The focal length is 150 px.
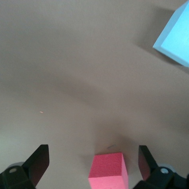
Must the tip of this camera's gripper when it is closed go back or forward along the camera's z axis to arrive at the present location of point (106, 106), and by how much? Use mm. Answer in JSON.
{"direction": "forward", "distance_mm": 116}

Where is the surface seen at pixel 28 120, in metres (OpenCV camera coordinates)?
(-0.136, 0.053, 0.320)

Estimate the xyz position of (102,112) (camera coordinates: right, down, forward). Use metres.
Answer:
(0.015, 0.034, 0.285)

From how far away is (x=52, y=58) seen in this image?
27.3 cm

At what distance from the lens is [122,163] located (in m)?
0.286

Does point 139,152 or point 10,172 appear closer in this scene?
point 10,172

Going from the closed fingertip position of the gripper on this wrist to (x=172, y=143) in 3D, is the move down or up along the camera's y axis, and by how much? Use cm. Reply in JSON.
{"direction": "down", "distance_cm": 2.9}

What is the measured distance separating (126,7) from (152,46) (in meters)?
0.071

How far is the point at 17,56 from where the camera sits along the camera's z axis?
0.284 metres

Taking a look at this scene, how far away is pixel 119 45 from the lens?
0.805ft

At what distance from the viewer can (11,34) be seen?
0.274 meters

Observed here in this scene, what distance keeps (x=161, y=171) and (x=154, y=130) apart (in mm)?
187

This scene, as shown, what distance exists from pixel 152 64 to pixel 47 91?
0.638ft

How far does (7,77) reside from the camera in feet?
0.984

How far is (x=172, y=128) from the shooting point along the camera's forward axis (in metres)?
0.268

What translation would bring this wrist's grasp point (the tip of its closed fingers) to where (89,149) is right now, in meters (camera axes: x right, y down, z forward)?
(-0.008, 0.049, 0.150)

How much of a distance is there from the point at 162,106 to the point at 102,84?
0.364 ft

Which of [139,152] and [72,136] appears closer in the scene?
[139,152]

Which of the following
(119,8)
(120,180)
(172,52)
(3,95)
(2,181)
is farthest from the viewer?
(3,95)

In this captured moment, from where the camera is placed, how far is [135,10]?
0.227 meters

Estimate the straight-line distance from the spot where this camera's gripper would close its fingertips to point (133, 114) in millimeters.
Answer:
135

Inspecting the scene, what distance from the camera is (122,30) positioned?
0.782 feet

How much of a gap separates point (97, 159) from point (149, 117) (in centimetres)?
13.3

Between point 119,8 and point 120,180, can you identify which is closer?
point 119,8

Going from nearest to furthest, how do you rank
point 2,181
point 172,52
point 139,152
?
point 2,181
point 139,152
point 172,52

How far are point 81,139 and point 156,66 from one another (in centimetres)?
20.0

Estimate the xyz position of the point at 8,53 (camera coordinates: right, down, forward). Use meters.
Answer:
(-0.157, -0.074, 0.286)
